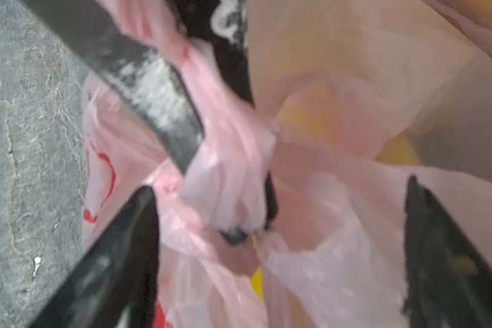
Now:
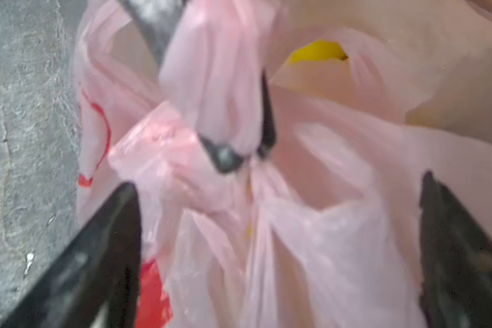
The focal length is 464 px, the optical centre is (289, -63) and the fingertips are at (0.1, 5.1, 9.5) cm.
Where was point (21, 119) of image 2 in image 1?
[24, 131]
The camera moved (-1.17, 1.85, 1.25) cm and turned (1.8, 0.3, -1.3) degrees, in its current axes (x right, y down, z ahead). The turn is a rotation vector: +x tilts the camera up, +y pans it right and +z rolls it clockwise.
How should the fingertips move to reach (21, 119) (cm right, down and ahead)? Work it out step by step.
In image 1: (24, 131)
Lens distortion: small, but non-square pixels can throw off triangulation
Depth by eye ≈ 27.5 cm
Right of the camera ≈ -15.9 cm
Down from the camera ≈ 10.0 cm
Offset = (right, down, depth) - fingertips = (-15.9, 10.0, 27.5) - (0.1, 5.1, 9.5) = (-16.0, 4.9, 18.0) cm
If I closed now, would that point be between the fingertips? no
